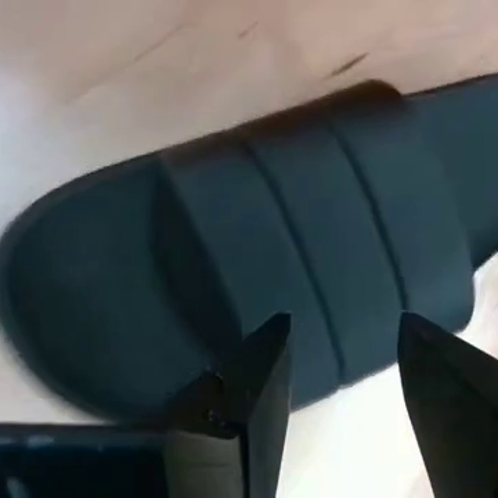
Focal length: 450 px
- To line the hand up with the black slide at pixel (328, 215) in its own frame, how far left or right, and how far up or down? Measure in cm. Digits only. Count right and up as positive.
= [0.1, 2.0]
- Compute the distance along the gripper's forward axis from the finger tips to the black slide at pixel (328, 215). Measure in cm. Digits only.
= 3.4
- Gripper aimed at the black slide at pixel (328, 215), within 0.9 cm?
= No.
